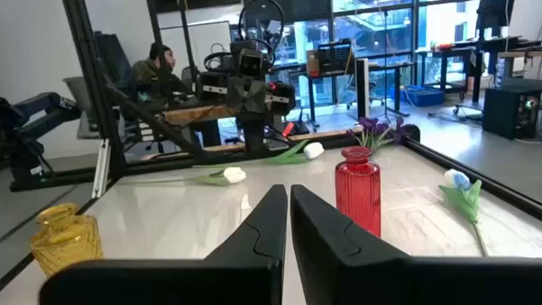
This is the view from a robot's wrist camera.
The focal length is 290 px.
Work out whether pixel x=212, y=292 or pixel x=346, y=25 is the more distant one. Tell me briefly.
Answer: That would be pixel x=346, y=25.
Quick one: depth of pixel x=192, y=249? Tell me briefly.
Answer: The depth is 0.41 metres.
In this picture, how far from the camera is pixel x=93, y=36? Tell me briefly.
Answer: About 0.65 metres.
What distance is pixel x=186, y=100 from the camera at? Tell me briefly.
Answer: About 2.00 metres from the camera.
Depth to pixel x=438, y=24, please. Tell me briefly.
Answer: 4.26 metres.
